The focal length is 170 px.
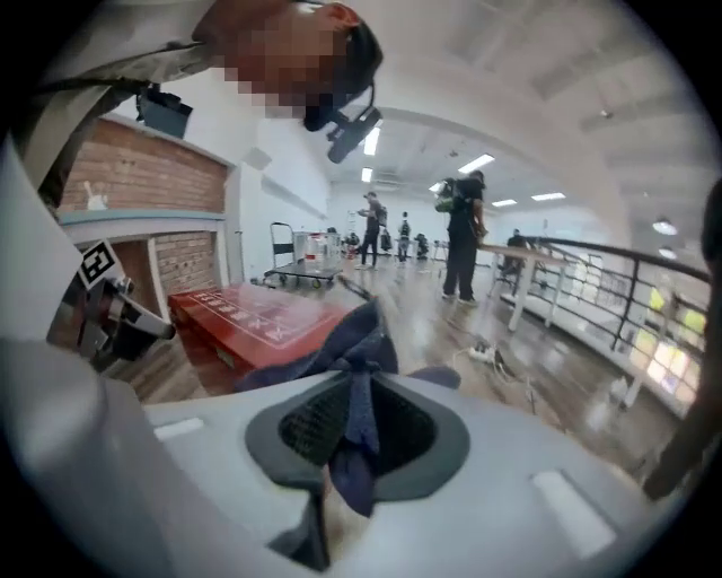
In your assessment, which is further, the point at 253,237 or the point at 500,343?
the point at 253,237

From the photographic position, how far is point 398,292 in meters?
2.211

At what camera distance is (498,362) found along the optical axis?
2.846 feet

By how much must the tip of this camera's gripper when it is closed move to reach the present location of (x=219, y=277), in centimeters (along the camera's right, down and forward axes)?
(-72.1, -11.1, 61.4)

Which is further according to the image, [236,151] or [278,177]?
[278,177]

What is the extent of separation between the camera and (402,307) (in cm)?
174.4

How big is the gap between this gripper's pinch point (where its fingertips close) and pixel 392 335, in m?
1.152

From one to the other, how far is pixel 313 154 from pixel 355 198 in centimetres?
232.6

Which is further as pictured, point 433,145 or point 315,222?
point 315,222

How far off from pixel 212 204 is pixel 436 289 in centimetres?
304.1

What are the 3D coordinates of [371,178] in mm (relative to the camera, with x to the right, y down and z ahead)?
(359, -4025, 5616)

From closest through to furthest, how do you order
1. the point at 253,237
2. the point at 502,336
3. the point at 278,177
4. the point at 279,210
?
the point at 502,336, the point at 253,237, the point at 278,177, the point at 279,210

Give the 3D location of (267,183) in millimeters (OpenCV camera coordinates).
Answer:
(-1456, -1629, 2197)

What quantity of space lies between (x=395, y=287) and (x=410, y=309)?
81.6cm

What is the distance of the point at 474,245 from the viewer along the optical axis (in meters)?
1.744

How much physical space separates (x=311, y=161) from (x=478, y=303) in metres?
4.958

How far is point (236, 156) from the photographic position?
50.52 inches

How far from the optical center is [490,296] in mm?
2382

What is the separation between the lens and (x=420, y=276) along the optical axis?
345.3 centimetres

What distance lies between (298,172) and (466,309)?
13.058 ft

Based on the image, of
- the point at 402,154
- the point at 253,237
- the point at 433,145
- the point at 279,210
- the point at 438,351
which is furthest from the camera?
the point at 402,154

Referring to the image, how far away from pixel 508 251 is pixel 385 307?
147.1cm

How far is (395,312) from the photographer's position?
1610 mm

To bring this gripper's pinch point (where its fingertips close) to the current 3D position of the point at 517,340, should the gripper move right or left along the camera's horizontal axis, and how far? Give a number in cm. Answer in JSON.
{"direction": "right", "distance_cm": 135.7}

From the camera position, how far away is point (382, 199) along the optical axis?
5.728 metres

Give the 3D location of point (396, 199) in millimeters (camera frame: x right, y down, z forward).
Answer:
(1238, -3198, 5626)

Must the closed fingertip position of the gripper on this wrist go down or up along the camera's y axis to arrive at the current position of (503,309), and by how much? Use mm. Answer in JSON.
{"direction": "down", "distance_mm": 226}
